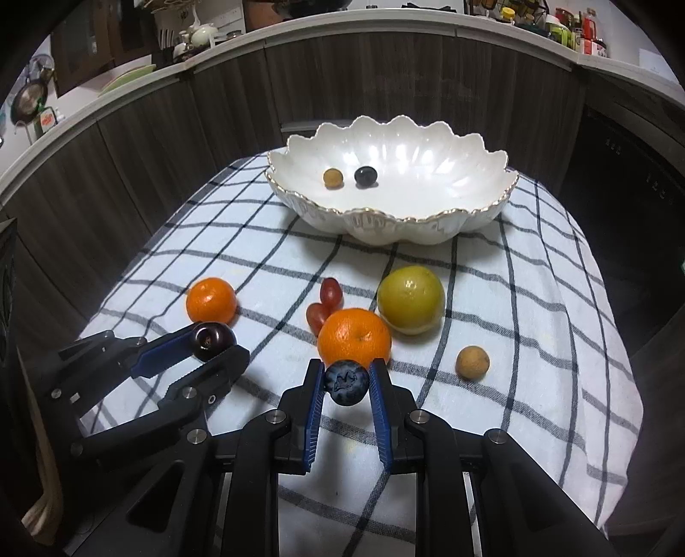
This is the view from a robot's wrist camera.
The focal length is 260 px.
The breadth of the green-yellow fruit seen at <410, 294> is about 45 millimetres.
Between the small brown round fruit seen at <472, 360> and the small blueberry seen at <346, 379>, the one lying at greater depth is the small brown round fruit.
